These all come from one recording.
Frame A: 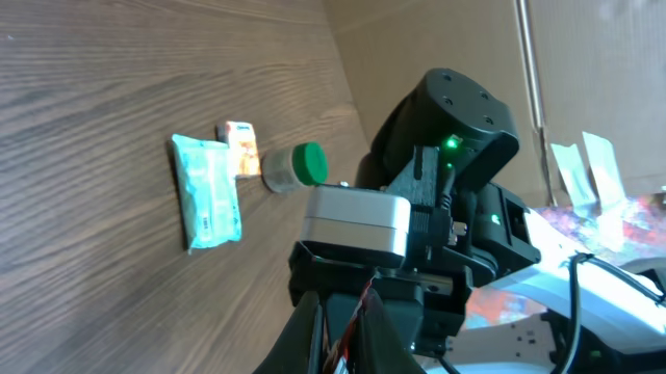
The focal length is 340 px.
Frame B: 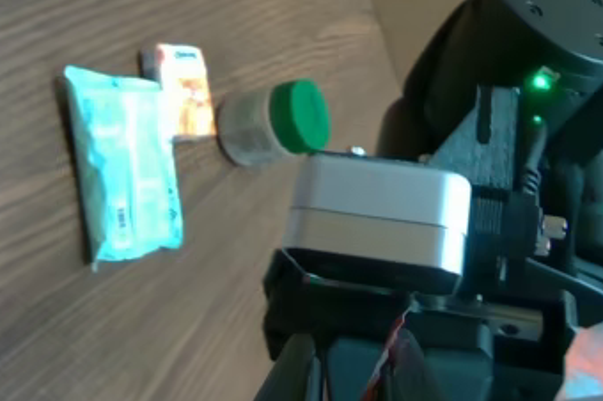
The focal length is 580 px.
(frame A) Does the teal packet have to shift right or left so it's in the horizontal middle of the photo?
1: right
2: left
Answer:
1
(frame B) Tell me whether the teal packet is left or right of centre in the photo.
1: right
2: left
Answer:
2
